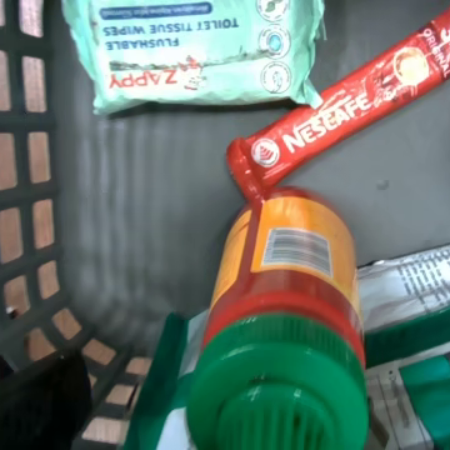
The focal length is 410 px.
<question>If the end effector should aim straight at the green pack at (221, 51), what in-plane move is needed?</question>
<answer>2.8 cm to the left; 6.2 cm up.</answer>
<question>How much do I need to move up or down, in my own frame, to center the gripper on the green lid at (279, 393)?</question>
<answer>0.3 cm down.</answer>
<question>The green pack at (221, 51) — how far ahead of the fingertips along the approach axis?</question>
<answer>12.5 cm.</answer>
